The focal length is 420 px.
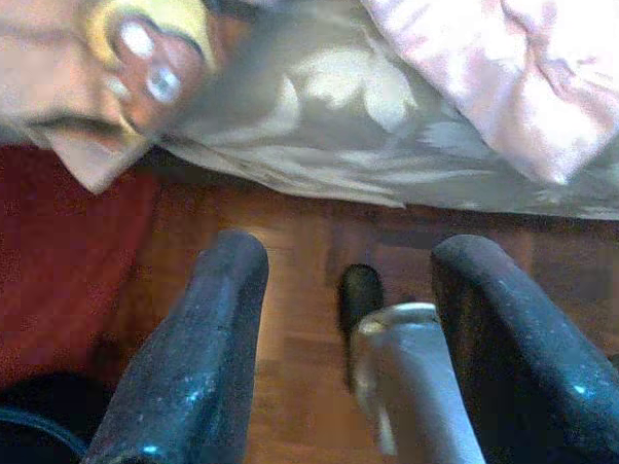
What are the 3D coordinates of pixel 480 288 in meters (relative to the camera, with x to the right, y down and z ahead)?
(0.032, 0.011, 0.076)

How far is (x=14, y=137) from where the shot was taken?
267 mm

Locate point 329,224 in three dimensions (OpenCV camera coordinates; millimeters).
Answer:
(30, -11, 655)

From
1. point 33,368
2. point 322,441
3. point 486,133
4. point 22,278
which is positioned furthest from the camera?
point 322,441

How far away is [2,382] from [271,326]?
13.54 inches

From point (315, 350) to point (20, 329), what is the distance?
0.392 m

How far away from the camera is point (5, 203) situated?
377 millimetres

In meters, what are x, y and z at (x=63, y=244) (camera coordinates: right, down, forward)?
(-0.272, 0.014, 0.454)

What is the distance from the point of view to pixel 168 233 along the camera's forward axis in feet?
2.160

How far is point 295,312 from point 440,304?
0.571 metres

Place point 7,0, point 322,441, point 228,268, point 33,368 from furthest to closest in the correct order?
point 322,441 → point 33,368 → point 7,0 → point 228,268

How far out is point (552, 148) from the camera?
0.228 m

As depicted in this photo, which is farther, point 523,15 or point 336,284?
point 336,284

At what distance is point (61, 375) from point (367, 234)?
45.6 centimetres

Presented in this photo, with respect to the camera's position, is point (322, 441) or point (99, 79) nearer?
point (99, 79)

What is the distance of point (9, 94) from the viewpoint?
21.4 cm

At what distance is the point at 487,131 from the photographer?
0.244m

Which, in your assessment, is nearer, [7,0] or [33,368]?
[7,0]

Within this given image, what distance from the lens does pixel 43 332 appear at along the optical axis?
1.529 ft

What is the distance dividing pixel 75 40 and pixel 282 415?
605 millimetres

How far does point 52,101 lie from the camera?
215mm

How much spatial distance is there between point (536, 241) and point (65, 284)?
66.1 cm

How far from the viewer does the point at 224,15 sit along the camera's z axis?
0.183 metres
